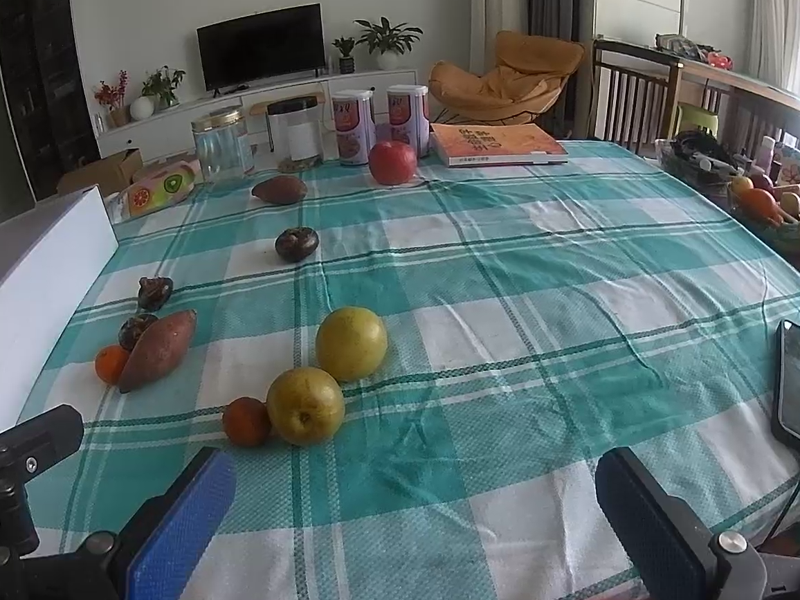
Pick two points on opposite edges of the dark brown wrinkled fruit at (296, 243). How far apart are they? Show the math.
True size ≈ 4.2 cm
Edge pixels: (280, 256), (313, 230)
Apparent size = sqrt((313 - 280)^2 + (256 - 230)^2) = 42 px
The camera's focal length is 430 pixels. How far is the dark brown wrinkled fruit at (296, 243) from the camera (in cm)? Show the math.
Depth = focal length * true size / apparent size = 430 * 4.2 / 42 = 43.0 cm
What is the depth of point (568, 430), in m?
0.256
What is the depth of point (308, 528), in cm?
21.2
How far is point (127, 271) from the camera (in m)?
0.440
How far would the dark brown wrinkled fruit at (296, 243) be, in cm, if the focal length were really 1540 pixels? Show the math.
Depth = focal length * true size / apparent size = 1540 * 4.2 / 42 = 154.0 cm
